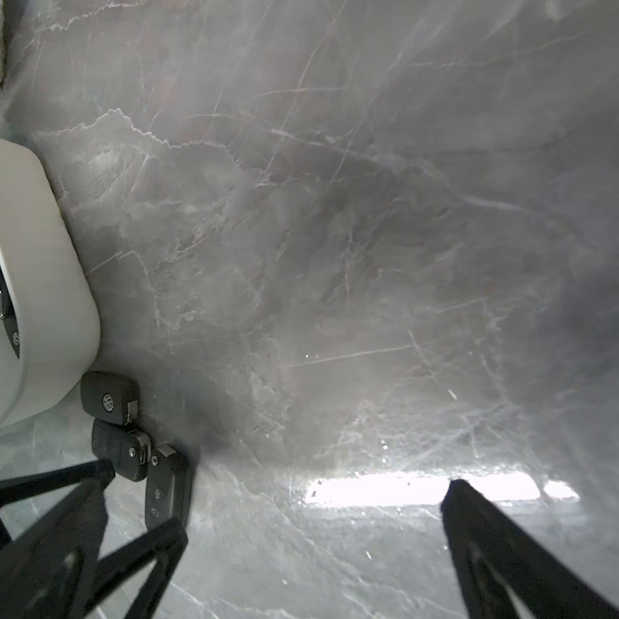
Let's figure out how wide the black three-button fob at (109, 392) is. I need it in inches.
1.4 in
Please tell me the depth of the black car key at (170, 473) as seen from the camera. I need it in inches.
9.0 in
